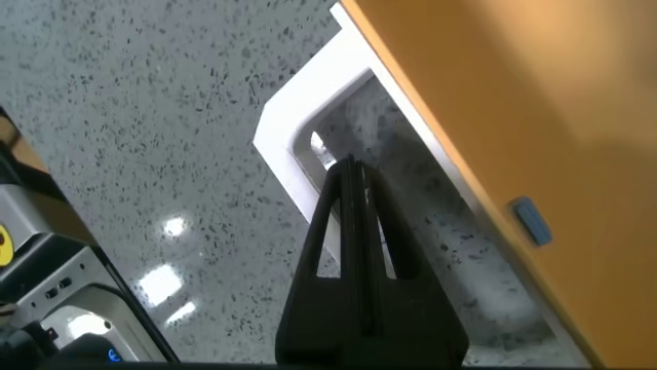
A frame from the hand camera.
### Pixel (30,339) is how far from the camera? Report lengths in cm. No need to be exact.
35 cm

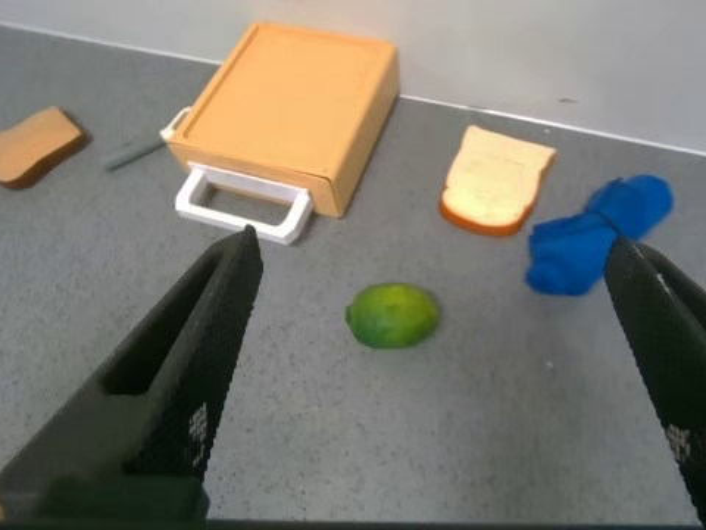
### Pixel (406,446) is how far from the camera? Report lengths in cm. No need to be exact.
42 cm

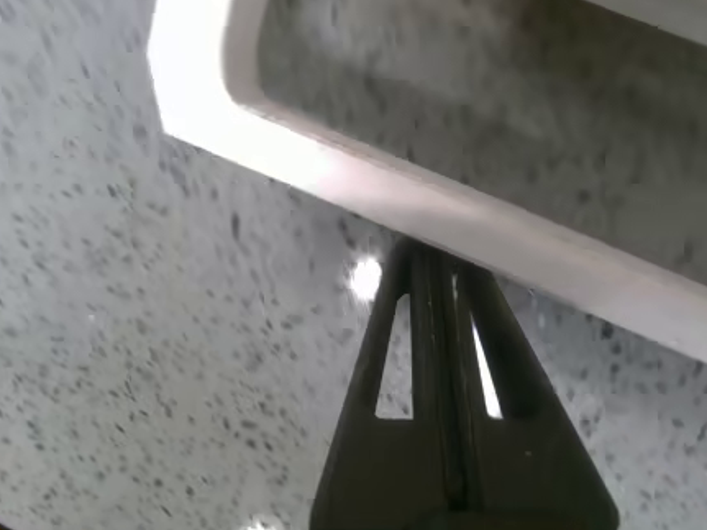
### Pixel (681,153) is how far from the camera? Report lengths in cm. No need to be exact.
12 cm

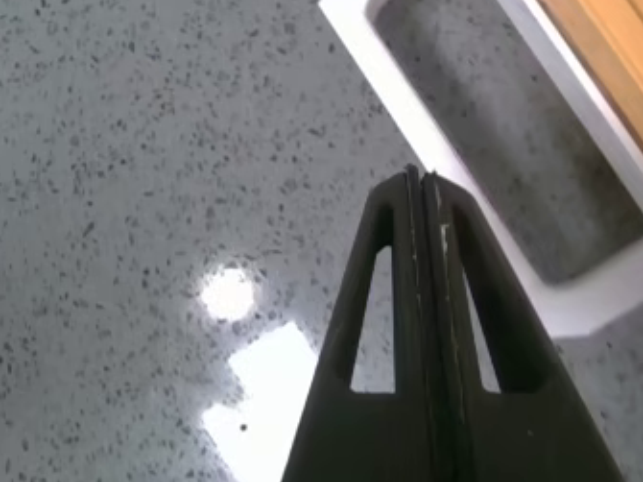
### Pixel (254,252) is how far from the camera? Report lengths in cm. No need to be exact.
26 cm

